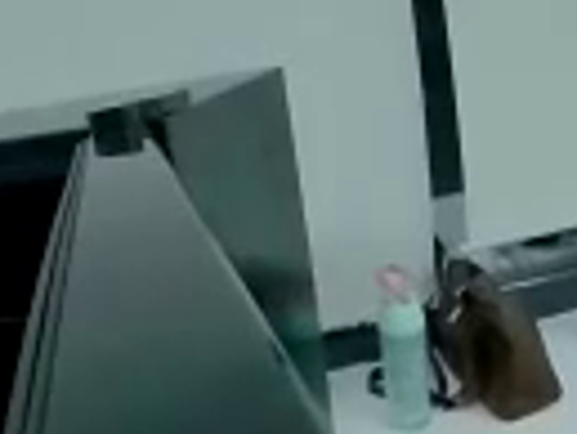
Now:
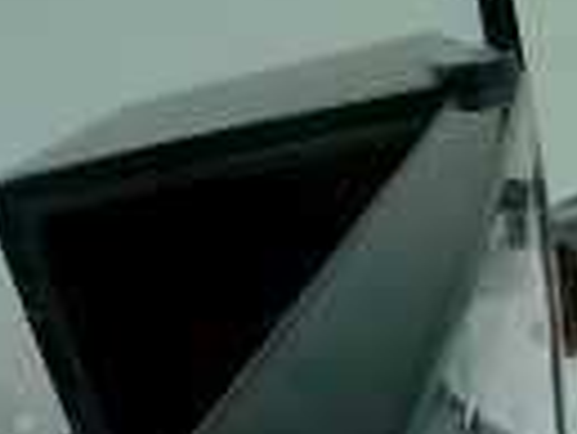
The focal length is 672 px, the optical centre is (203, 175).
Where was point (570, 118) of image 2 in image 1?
[509, 163]
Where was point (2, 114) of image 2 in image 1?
out of view
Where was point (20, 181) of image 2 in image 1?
out of view
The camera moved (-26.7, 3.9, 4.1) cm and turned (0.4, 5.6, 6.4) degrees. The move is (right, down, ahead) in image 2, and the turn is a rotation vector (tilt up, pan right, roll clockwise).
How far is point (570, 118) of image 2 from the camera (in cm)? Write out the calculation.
In image 1: (509, 163)
Lens distortion: too large to triangulate
Estimated depth: about 120.3 cm
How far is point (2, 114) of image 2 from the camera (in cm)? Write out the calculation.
In image 1: out of view, so can't triangulate
Estimated depth: about 103.1 cm
